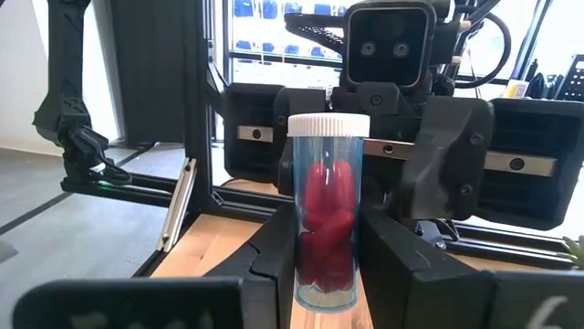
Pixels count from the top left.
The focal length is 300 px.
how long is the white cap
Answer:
0.026 m
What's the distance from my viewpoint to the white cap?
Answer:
0.091 m
